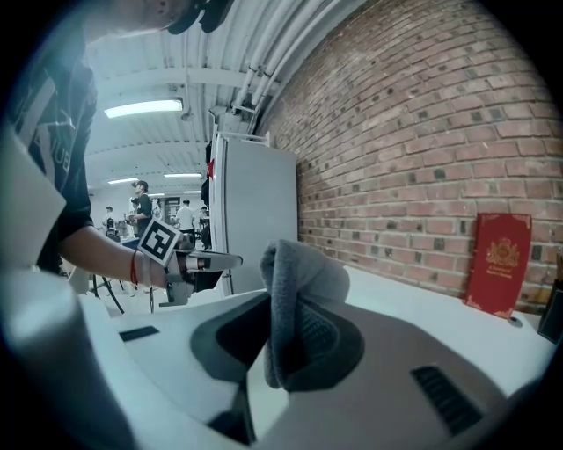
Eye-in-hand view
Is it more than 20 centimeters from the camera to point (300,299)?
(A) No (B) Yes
(A) No
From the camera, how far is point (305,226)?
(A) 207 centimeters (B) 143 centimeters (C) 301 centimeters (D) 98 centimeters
(D) 98 centimeters
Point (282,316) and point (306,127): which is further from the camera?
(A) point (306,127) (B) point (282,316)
(A) point (306,127)
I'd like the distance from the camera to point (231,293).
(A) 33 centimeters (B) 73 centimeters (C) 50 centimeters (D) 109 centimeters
(B) 73 centimeters
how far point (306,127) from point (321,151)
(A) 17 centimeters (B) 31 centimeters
(B) 31 centimeters
